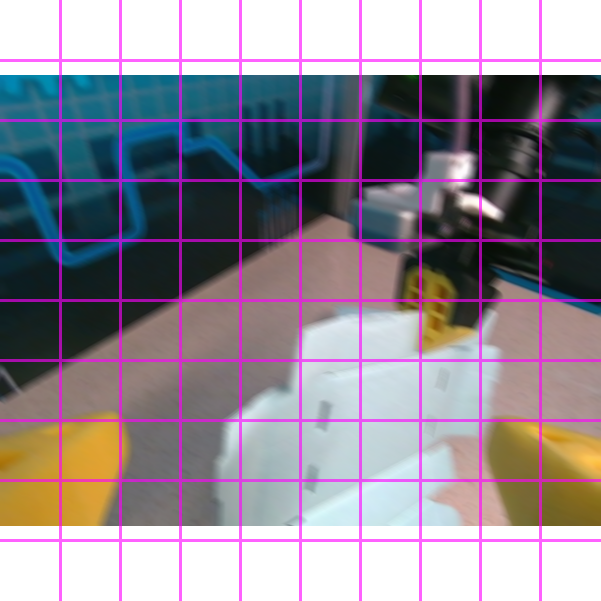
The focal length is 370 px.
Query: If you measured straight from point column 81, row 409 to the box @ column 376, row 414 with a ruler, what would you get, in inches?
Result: 16.4 inches
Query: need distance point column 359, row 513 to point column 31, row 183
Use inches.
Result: 19.1 inches
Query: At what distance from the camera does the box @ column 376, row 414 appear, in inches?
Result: 10.1 inches
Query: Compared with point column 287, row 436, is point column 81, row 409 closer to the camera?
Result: no
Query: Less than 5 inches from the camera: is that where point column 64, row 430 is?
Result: yes
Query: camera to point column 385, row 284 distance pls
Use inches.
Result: 28.8 inches
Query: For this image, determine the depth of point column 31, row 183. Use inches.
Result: 16.5 inches
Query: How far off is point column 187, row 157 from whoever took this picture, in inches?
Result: 22.3 inches
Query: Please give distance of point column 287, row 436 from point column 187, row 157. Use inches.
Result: 19.7 inches
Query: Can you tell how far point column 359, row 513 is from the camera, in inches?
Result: 10.7 inches
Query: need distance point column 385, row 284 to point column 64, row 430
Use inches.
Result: 27.2 inches
